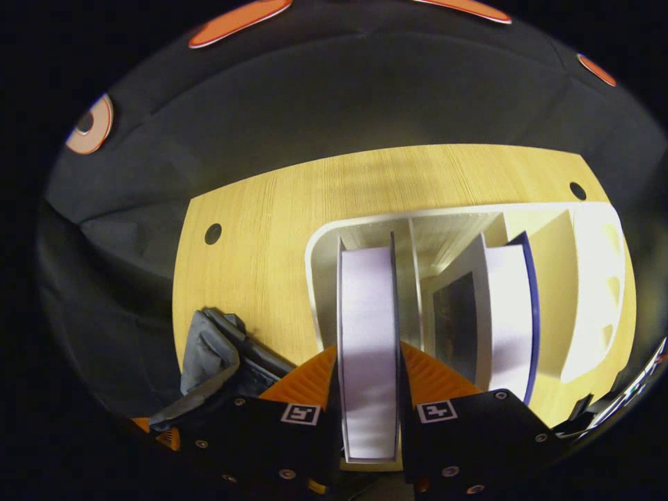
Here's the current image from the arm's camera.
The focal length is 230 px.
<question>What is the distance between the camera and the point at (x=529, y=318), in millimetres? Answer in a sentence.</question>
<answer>The estimated depth of the point at (x=529, y=318) from the camera is 83 millimetres.</answer>
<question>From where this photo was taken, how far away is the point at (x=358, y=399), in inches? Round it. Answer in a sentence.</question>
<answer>The distance between the lens and the point at (x=358, y=399) is 4 inches.</answer>
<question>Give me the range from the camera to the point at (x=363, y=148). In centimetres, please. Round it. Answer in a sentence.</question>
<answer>From the viewpoint of this photo, the point at (x=363, y=148) is 40 centimetres away.</answer>
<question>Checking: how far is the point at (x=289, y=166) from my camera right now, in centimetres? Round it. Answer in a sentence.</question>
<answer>Measured from the camera, the point at (x=289, y=166) is 47 centimetres away.</answer>
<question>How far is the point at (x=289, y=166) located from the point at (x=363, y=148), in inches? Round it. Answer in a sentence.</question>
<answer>The segment joining the point at (x=289, y=166) and the point at (x=363, y=148) has a length of 7 inches.</answer>
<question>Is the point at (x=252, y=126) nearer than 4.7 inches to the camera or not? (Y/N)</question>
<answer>N.</answer>
